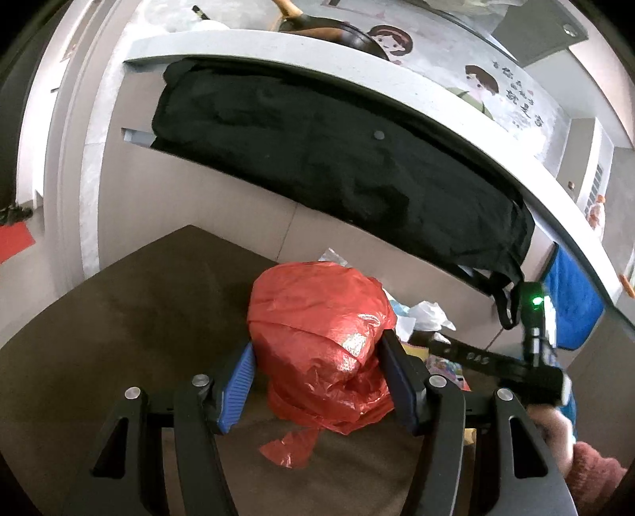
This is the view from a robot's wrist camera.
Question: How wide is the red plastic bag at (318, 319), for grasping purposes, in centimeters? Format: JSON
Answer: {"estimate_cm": 5.3}

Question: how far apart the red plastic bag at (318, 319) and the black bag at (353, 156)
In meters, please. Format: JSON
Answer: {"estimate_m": 0.253}

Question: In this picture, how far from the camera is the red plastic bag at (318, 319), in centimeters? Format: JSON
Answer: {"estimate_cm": 9.9}

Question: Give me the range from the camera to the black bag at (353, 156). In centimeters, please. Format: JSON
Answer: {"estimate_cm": 28.7}

